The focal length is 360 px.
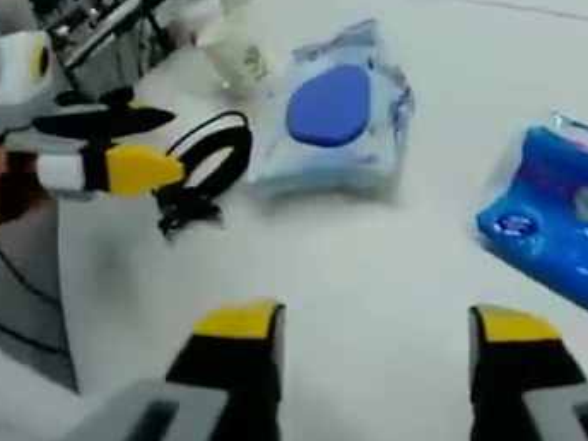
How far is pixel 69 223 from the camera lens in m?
0.419

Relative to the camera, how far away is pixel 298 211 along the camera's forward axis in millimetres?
248

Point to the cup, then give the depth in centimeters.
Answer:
(238, 57), 33.9 centimeters

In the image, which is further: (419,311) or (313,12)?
(313,12)

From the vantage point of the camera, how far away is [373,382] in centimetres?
16.0

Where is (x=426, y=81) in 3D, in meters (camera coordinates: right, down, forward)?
(0.110, -0.117, 0.270)

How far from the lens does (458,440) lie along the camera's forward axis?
124mm

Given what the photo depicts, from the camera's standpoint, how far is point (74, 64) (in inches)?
21.52

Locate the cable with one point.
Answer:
(207, 166)

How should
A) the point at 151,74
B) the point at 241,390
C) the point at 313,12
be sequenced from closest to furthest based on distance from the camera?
the point at 241,390, the point at 313,12, the point at 151,74

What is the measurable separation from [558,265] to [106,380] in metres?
0.307

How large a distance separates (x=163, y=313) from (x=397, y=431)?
0.178 meters

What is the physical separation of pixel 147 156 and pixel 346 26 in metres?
0.331

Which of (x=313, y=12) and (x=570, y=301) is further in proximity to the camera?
(x=313, y=12)

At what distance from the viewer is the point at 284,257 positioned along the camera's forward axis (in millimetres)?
230

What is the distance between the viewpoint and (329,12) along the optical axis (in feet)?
1.506

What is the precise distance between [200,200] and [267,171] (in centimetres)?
6.6

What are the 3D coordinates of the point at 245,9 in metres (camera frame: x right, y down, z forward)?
(-0.126, -0.445, 0.676)

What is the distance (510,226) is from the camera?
0.156 meters
